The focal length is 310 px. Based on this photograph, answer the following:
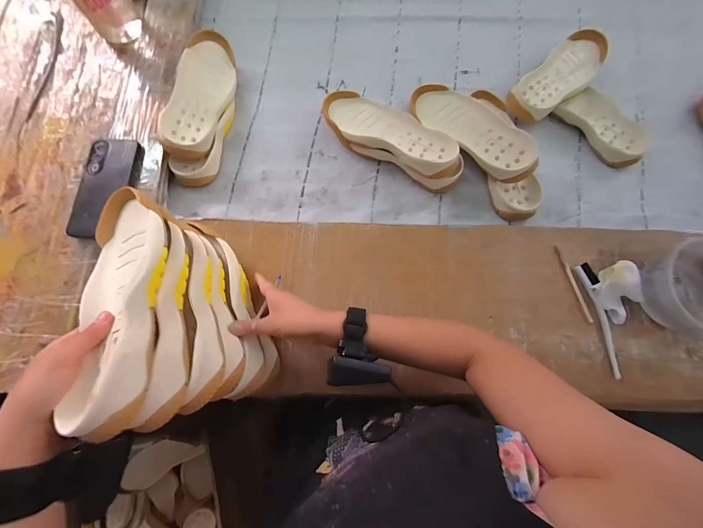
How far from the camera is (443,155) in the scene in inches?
20.72

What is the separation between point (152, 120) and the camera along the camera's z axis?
1.751 ft

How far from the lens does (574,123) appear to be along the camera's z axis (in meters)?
0.584

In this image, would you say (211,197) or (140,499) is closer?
(211,197)

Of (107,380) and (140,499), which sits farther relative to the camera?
(140,499)

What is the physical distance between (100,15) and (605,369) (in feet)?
3.219

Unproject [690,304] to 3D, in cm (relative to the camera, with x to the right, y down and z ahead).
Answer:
(51.7, 6.2, 48.0)

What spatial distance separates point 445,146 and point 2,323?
0.728 meters

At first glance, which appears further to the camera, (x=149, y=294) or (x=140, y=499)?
(x=140, y=499)

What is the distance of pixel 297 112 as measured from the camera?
609 millimetres

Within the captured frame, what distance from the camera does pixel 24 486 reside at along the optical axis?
0.808 ft

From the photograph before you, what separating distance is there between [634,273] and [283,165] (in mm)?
593

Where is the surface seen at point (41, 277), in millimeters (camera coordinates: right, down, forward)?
(-468, 21, 474)

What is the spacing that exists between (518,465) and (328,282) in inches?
12.80

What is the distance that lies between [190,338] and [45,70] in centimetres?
61.8

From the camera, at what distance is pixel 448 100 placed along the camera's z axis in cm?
57.6

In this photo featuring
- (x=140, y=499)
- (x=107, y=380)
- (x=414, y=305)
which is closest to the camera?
(x=107, y=380)

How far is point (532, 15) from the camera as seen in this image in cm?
68.3

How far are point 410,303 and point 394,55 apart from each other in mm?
511

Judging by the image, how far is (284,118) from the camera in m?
0.607

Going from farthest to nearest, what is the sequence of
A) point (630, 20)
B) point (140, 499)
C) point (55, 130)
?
point (140, 499), point (630, 20), point (55, 130)

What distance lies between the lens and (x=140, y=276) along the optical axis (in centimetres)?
29.2

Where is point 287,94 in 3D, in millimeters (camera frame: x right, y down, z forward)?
(-125, -333, 619)
